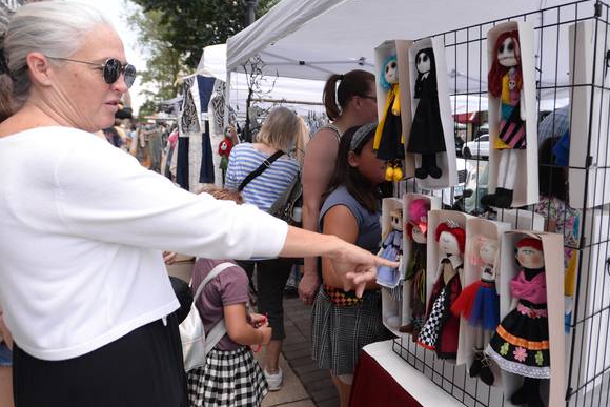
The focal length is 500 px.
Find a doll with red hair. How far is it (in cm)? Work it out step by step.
Position in the image: (509, 115)
Edges: (505, 207), (509, 31)
Size in pixels = sqrt((509 - 505)^2 + (207 - 31)^2) = 176 px
Actual size: about 39.8 cm
Depth = focal length * actual size / size in pixels = 500 * 39.8 / 176 = 113.1 cm
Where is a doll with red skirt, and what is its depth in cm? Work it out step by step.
Position in the image: (481, 303)
Edges: (480, 378), (483, 236)
Size in pixels = sqrt((483 - 480)^2 + (378 - 236)^2) = 142 px
Actual size: about 32.1 cm
Depth = focal length * actual size / size in pixels = 500 * 32.1 / 142 = 113.0 cm
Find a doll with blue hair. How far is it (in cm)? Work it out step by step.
Position in the image: (390, 122)
Edges: (389, 56), (391, 180)
Size in pixels = sqrt((391 - 389)^2 + (180 - 56)^2) = 124 px
Actual size: about 34.9 cm
Depth = focal length * actual size / size in pixels = 500 * 34.9 / 124 = 140.7 cm
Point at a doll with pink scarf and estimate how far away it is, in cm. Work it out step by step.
Position in the image: (525, 327)
Edges: (523, 405), (527, 237)
Size in pixels = sqrt((527 - 523)^2 + (405 - 237)^2) = 168 px
Actual size: about 34.8 cm
Depth = focal length * actual size / size in pixels = 500 * 34.8 / 168 = 103.6 cm
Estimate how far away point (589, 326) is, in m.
1.111
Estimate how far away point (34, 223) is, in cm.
84.7
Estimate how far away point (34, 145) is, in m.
0.839
